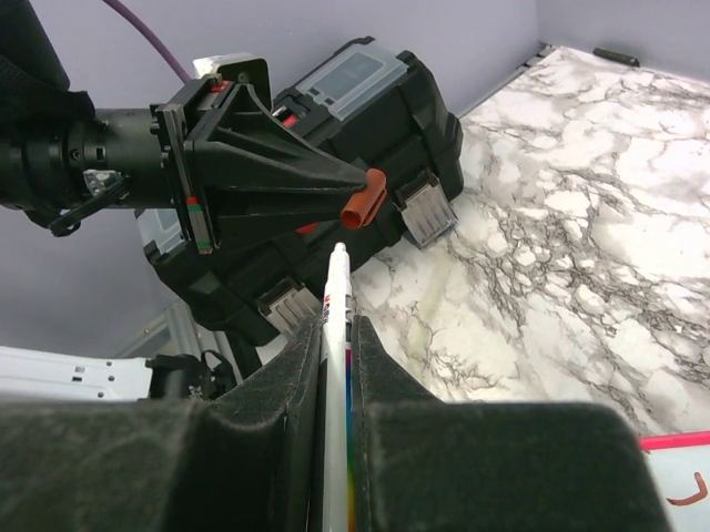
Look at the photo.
The range offset of the point at x=521, y=21 beyond the point at x=43, y=43 is 55 centimeters.
In this image, the depth of the point at x=117, y=348 is roughly 75 centimeters.
Judging by eye, the point at x=310, y=57 is 62 centimeters from the camera.
A string stretched from the point at x=43, y=43 to the point at x=310, y=57 would measure 46 centimeters.
Ranking the point at x=465, y=476 and the point at x=406, y=242 by depth, the farther comes out as the point at x=406, y=242.
Relative to the camera, the point at x=256, y=87 sits at a depth of 31 centimeters.
